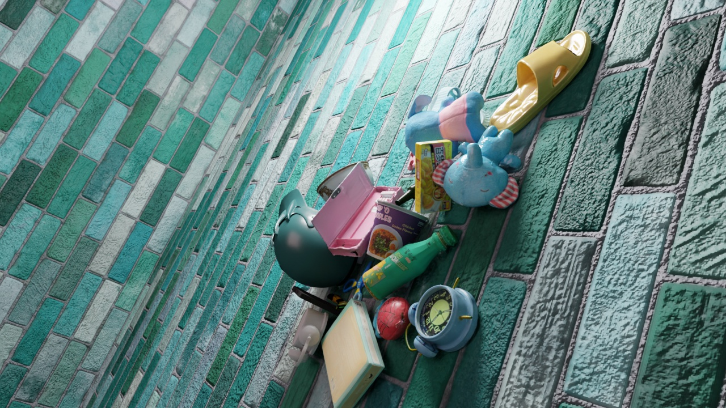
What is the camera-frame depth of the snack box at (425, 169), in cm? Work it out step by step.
Edges: (433, 140), (433, 212)
Real size across the line of sight ≈ 15.3 cm
Size in pixels = 212 − 140 = 72 px
Focal length ≈ 520 px
Depth = focal length × real size ÷ size in pixels = 520 × 15.3 ÷ 72 = 110.5 cm
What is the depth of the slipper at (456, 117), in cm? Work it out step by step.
Edges: (428, 109), (481, 109)
Real size across the line of sight ≈ 12.9 cm
Size in pixels = 481 − 428 = 53 px
Depth = focal length × real size ÷ size in pixels = 520 × 12.9 ÷ 53 = 126.6 cm
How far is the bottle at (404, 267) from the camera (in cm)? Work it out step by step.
Edges: (367, 290), (453, 232)
Real size across the line of sight ≈ 21.5 cm
Size in pixels = √((453 − 367)² + (290 − 232)²) = 104 px
Depth = focal length × real size ÷ size in pixels = 520 × 21.5 ÷ 104 = 107.5 cm
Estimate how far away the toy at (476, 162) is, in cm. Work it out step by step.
Edges: (435, 167), (520, 166)
Real size across the line of sight ≈ 16.8 cm
Size in pixels = √((520 − 435)² + (167 − 166)²) = 85 px
Depth = focal length × real size ÷ size in pixels = 520 × 16.8 ÷ 85 = 102.8 cm
